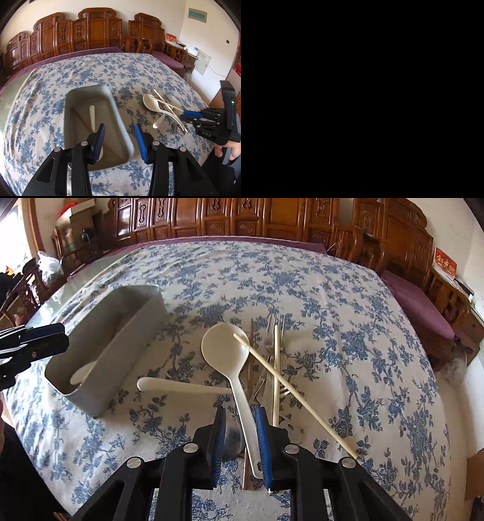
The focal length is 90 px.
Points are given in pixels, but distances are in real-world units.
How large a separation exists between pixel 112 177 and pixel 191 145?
241 mm

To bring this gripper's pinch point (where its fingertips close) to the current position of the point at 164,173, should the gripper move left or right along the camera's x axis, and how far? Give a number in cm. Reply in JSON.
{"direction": "right", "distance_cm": 2.8}

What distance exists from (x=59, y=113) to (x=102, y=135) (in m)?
0.213

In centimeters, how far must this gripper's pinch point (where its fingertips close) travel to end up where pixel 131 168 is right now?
11.6

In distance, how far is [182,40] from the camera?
133.5 centimetres

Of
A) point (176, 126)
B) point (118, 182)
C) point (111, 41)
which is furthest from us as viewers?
point (111, 41)

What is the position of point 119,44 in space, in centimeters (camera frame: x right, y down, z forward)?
(-0.9, -83.1, 113.4)

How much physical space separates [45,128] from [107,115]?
0.194m

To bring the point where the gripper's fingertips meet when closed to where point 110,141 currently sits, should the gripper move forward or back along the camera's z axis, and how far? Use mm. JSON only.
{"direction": "forward", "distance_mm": 74}

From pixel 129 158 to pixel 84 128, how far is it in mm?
130

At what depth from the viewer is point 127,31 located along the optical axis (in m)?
1.096

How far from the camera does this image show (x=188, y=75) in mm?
1397

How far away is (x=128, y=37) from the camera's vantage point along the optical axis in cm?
87.5

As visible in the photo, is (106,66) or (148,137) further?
(106,66)

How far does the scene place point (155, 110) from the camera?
266mm

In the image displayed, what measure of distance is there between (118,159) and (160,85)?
1.139 ft

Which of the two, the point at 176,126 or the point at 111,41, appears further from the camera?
the point at 111,41

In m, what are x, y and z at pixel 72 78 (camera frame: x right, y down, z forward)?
(-0.210, -0.105, 0.359)

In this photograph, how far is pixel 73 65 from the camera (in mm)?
453

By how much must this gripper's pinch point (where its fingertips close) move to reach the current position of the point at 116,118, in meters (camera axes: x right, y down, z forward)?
(-0.012, 0.008, 0.116)

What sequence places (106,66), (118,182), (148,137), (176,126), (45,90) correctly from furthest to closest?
(106,66), (45,90), (176,126), (118,182), (148,137)

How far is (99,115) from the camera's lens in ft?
0.822

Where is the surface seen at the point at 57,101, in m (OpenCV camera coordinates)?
(-0.215, -0.003, 0.266)

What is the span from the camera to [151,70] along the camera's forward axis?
0.489m

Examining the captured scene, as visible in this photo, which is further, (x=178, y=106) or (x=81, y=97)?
(x=178, y=106)

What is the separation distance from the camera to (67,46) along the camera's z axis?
3.005 ft

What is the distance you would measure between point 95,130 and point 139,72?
357 millimetres
